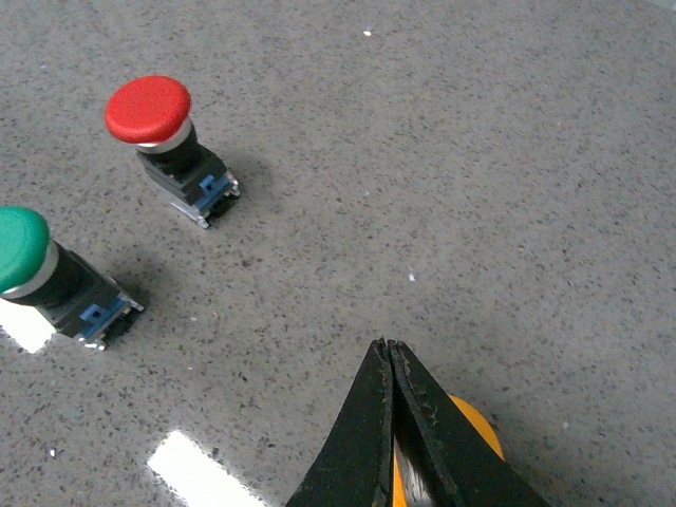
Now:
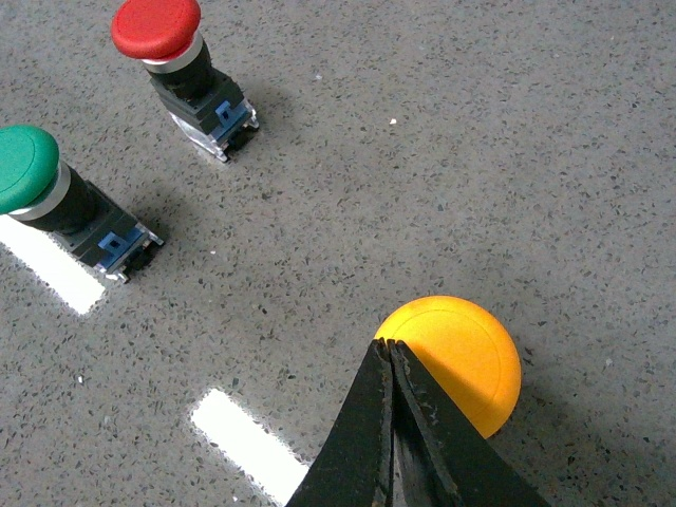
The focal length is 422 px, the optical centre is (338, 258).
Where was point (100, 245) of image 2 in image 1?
[82, 317]
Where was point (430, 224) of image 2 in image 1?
[402, 293]
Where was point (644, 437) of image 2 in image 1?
[599, 498]
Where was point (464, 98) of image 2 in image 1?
[431, 173]
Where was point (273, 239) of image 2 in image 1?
[252, 306]
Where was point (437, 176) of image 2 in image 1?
[408, 247]
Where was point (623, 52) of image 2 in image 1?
[568, 136]
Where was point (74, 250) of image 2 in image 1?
[56, 324]
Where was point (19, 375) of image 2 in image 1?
out of view
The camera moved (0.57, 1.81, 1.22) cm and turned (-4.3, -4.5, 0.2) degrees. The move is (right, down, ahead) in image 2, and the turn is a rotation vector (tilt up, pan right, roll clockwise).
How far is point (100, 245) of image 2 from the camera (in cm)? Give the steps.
Match in image 1: (82, 317)
Lens distortion: small
Without the rotation = (82, 317) rotated by (4.3, 4.5, -0.2) degrees = (127, 284)
Shift in y = 284 - 245 = 39 px
Pixels from centre = 284 - 258 = 26 px
Depth = (focal length * move down - pixels from centre * move ahead) / shift = (422 * 1.81 - 26 * 1.22) / 39 = (763.82 - 31.72) / 39 = 732.1 / 39 = 18.8 cm
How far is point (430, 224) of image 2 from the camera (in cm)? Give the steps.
Match in image 1: (402, 293)
Lens distortion: small
Without the rotation = (402, 293) rotated by (4.3, 4.5, -0.2) degrees = (436, 261)
Shift in y = 261 - 224 = 37 px
Pixels from centre = 261 - 258 = 3 px
Depth = (focal length * move down - pixels from centre * move ahead) / shift = (422 * 1.81 - 3 * 1.22) / 37 = (763.82 - 3.66) / 37 = 760.16 / 37 = 20.5 cm
